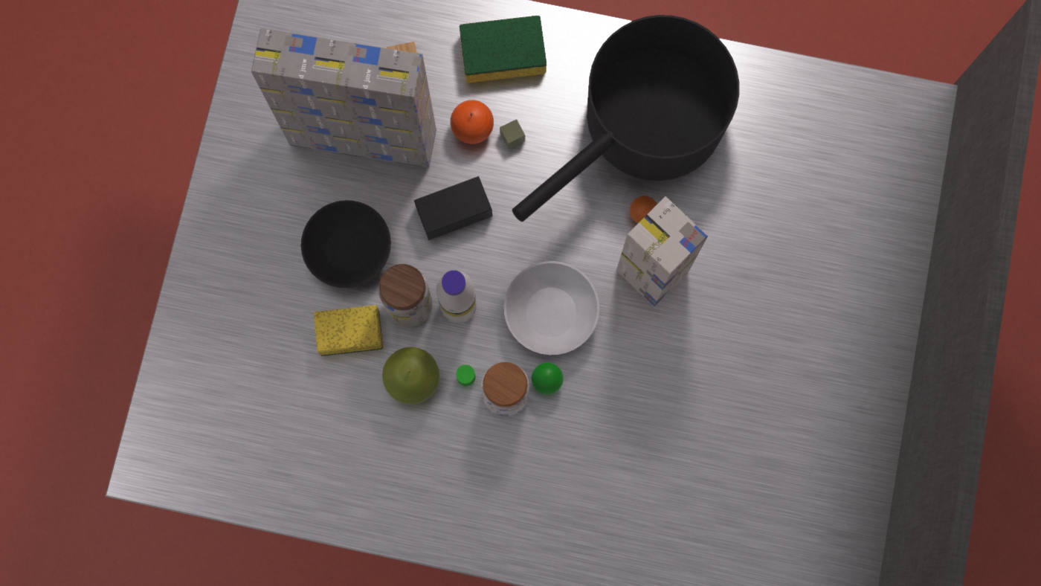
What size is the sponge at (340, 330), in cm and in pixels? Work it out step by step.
Real size ~ 8.7 cm
Endpoints: (315, 334), (380, 326)
Size in the image = sqrt((380 - 315)**2 + (334 - 326)**2) = 65 px
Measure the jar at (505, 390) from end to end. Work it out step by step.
Real size ~ 7.0 cm
Endpoints: (505, 362), (505, 416)
Size in the image = 416 - 362 = 54 px
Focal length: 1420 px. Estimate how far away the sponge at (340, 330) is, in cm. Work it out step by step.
Depth = focal length * real size / size in the image = 1420 * 8.7 / 65 = 190.1 cm
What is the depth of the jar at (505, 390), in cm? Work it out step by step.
Depth = focal length * real size / size in the image = 1420 * 7.0 / 54 = 184.1 cm
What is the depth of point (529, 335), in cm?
191.6
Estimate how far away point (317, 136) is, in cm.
191.7
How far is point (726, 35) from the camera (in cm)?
272.3
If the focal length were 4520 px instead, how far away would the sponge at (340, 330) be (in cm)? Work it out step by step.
Depth = focal length * real size / size in the image = 4520 * 8.7 / 65 = 605.0 cm
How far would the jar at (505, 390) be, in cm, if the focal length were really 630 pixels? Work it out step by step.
Depth = focal length * real size / size in the image = 630 * 7.0 / 54 = 81.7 cm
